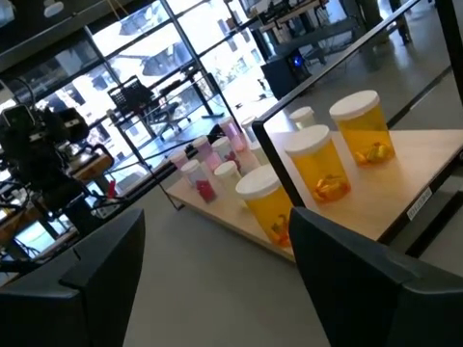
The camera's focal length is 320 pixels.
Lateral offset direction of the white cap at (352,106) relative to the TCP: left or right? Right.
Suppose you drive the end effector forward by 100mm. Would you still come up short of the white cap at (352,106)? Yes.
